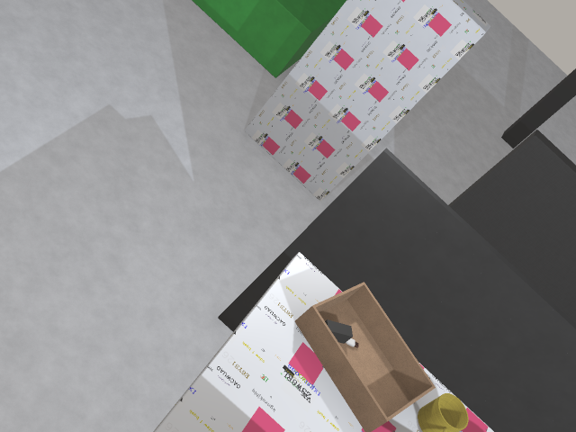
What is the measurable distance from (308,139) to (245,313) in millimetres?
902

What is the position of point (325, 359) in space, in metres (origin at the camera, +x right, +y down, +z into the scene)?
(0.085, 0.326, 1.773)

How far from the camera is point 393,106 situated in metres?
2.946

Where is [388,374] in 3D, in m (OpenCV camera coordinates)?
(0.241, 0.382, 1.876)

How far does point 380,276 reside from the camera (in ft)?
7.436

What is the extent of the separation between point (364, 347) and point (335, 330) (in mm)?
118

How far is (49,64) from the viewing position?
9.535 feet

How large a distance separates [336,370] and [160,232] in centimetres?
116.0

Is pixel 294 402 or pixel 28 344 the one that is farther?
pixel 28 344

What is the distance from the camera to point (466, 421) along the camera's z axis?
1826 millimetres

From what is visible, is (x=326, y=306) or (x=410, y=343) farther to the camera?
(x=410, y=343)

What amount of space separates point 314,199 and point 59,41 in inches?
47.11

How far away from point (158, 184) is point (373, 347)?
49.38 inches

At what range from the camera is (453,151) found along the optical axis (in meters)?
4.174

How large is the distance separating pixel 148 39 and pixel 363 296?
1.859m

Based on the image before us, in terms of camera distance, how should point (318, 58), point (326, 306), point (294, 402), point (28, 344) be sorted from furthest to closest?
1. point (318, 58)
2. point (28, 344)
3. point (326, 306)
4. point (294, 402)

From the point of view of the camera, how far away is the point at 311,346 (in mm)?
1792

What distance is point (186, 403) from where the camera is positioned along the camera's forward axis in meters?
1.531

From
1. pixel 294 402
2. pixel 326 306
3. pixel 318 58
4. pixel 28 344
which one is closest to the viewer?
pixel 294 402

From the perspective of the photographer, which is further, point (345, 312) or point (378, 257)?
point (378, 257)

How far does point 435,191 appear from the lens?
12.643ft

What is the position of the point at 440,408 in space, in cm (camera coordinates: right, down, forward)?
(36.9, 46.5, 188.8)

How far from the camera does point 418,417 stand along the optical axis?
184.8cm
